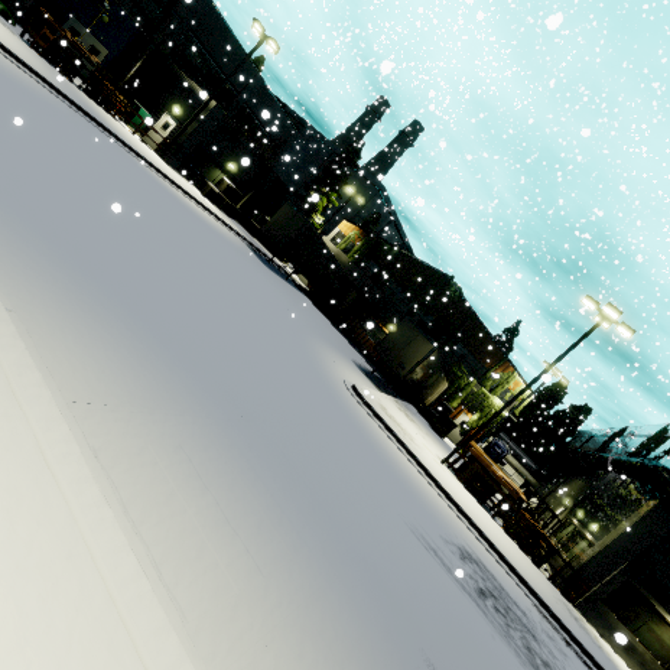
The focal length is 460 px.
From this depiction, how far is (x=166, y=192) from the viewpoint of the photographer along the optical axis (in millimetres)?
21596

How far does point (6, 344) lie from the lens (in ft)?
13.3

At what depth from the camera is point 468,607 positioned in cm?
991

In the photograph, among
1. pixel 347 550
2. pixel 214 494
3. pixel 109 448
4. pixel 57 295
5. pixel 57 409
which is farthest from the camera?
pixel 347 550

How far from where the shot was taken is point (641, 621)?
20037mm

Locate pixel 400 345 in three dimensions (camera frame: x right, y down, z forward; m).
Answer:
(3.80, 0.66, 27.52)

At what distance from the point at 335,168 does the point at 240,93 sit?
1216cm

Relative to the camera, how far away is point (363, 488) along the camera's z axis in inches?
410

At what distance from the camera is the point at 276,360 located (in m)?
13.2

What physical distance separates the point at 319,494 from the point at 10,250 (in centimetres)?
613

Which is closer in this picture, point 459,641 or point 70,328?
point 70,328

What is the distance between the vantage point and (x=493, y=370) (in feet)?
132

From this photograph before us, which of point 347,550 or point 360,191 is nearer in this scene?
point 347,550

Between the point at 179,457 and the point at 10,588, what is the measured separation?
2.94 m

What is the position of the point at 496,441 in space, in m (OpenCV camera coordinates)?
(11.59, 7.74, 34.36)

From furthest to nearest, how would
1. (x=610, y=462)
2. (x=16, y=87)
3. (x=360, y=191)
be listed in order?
(x=360, y=191) → (x=610, y=462) → (x=16, y=87)

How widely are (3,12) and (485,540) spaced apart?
3293cm

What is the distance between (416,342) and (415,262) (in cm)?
1883

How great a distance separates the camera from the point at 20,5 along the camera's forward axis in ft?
82.1

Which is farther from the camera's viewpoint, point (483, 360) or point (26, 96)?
point (483, 360)

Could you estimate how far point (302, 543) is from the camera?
6.33 m

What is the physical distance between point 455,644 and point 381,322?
121 feet

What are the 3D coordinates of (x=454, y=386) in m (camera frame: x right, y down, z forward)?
(10.20, 4.47, 40.76)
